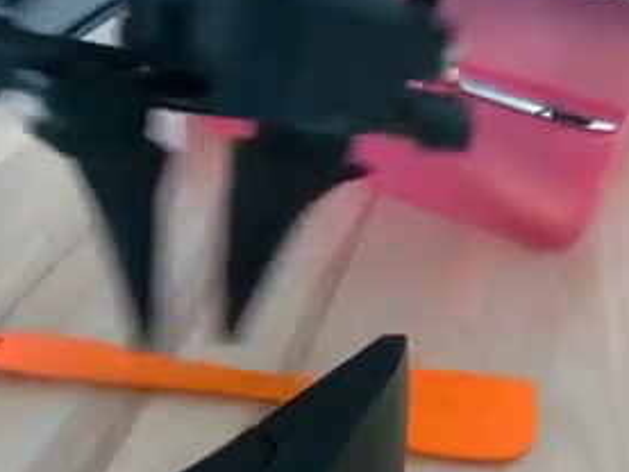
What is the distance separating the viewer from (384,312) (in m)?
0.305

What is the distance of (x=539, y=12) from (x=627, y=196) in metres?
0.147

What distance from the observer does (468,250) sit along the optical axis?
0.334 m

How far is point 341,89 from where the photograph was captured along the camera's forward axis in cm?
18.0

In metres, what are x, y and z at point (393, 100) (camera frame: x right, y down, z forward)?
(0.021, -0.034, 0.187)

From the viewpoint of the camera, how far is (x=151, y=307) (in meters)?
0.245

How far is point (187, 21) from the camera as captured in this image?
0.207m

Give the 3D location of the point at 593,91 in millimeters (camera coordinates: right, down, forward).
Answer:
(178, -92, 444)

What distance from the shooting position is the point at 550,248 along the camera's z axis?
33.4 centimetres

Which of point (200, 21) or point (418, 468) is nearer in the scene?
point (200, 21)

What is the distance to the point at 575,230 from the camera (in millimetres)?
331

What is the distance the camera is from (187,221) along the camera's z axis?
356mm

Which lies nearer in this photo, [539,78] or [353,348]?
[353,348]

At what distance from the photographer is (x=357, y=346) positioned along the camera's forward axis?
0.290 metres

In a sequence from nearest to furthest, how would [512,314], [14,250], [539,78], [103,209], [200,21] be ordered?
[200,21] → [103,209] → [512,314] → [14,250] → [539,78]

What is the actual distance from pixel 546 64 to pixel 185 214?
25.1cm

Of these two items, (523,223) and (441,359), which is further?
(523,223)

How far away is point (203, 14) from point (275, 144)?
0.059 meters

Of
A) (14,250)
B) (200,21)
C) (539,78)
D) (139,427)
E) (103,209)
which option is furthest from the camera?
(539,78)

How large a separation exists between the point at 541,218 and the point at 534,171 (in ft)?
0.075

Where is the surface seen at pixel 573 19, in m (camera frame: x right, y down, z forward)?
(0.160, -0.135, 0.434)

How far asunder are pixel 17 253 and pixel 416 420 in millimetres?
187
